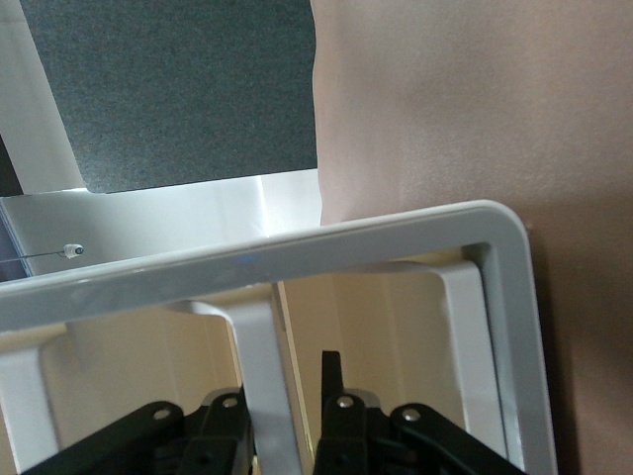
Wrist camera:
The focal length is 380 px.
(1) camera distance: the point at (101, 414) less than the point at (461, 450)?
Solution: no
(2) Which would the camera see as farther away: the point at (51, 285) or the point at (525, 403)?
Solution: point at (525, 403)
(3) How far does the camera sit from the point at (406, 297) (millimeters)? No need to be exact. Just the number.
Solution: 162
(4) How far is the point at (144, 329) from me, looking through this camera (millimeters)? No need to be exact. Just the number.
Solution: 184
